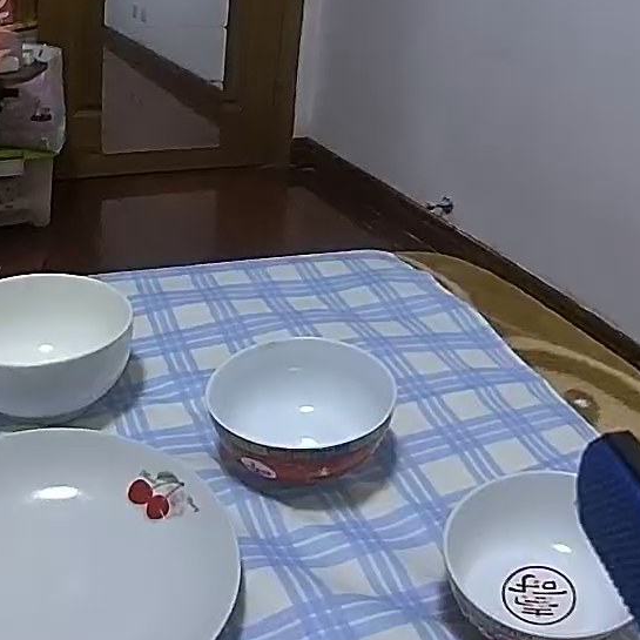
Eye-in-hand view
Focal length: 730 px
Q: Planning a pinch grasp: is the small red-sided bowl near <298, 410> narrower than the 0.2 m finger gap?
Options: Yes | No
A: Yes
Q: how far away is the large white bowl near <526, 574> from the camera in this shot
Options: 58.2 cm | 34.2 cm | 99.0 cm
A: 34.2 cm
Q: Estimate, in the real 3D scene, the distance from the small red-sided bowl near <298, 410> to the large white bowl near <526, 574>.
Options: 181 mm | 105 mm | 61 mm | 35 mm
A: 181 mm
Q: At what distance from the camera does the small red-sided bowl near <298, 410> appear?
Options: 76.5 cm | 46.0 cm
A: 46.0 cm
